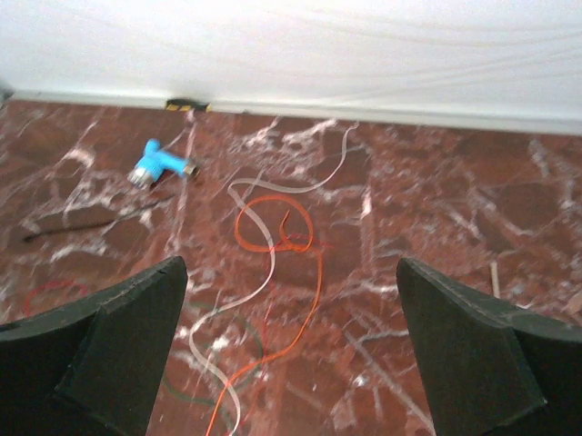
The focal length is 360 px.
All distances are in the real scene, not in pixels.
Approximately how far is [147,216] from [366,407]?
1.298 ft

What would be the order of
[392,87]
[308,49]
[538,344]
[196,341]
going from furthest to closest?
[392,87], [308,49], [196,341], [538,344]

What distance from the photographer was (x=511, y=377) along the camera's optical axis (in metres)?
0.069

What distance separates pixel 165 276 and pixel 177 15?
0.502 m

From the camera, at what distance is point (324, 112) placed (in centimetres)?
59.1

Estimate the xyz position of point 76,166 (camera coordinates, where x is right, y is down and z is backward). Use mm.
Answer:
(-368, -92, -602)

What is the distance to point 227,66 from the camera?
0.569 m

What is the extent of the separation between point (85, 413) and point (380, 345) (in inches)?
15.03

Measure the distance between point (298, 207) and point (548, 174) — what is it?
35.0 centimetres

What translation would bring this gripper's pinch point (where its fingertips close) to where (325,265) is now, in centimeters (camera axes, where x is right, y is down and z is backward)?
(4.7, 4.1, -31.9)

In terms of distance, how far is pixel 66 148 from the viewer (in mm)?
624

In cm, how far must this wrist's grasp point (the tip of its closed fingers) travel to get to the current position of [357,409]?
31.2

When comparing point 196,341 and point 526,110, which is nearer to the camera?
point 196,341

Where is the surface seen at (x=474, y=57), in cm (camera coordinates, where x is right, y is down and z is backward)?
(24.4, -22.0, -47.6)

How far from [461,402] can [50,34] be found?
744 mm

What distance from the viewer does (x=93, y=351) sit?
0.080 meters

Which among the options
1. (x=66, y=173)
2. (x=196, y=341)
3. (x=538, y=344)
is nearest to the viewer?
(x=538, y=344)

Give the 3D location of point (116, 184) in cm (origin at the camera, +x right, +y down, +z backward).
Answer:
(-28.5, -5.8, -57.3)

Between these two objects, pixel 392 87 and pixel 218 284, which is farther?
pixel 392 87

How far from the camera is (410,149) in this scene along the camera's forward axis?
536 millimetres

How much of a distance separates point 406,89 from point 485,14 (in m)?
0.143

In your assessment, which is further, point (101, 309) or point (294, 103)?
point (294, 103)

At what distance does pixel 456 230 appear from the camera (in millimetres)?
468

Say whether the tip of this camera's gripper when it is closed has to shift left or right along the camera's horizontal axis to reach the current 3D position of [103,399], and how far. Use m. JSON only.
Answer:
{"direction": "left", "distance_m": 0.040}

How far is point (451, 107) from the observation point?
557mm

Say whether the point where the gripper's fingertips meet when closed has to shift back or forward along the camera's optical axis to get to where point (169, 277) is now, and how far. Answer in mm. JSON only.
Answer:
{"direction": "back", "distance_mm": 22}

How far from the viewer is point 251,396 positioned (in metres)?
0.405
